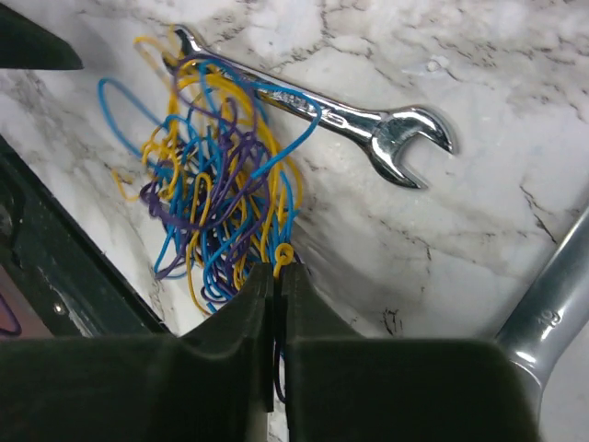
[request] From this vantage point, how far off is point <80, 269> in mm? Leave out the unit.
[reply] 296
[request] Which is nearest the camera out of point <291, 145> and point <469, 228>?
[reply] point <469, 228>
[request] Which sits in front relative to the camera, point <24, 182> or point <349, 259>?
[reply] point <349, 259>
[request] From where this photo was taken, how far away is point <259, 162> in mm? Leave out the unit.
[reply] 161
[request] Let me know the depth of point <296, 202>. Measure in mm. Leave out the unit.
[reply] 165
